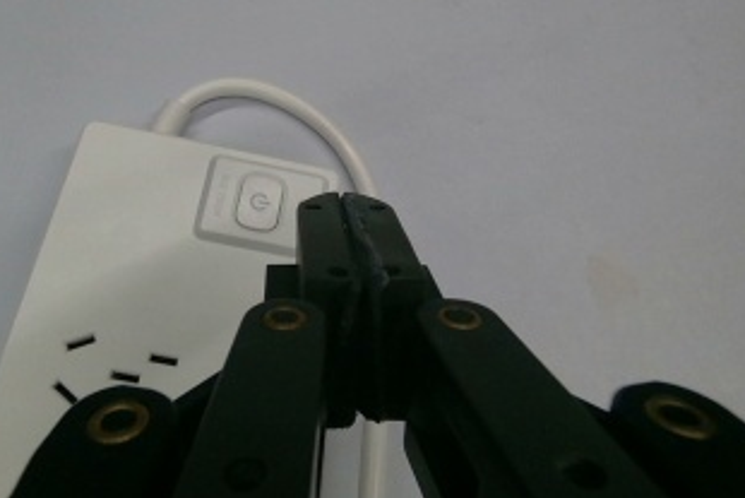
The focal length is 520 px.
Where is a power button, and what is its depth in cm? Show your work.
Position in the image: (260, 196)
Edges: (255, 230), (264, 175)
Size in pixels = sqrt((264 - 255)**2 + (230 - 175)**2) = 56 px
Physical size ~ 1.8 cm
Distance from the camera = focal length * physical size / size in pixels = 520 * 1.8 / 56 = 16.7 cm
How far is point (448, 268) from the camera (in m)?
0.193
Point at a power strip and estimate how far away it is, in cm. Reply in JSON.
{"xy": [171, 222], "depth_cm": 15.9}
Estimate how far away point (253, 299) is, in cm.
15.5
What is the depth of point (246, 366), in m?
0.065
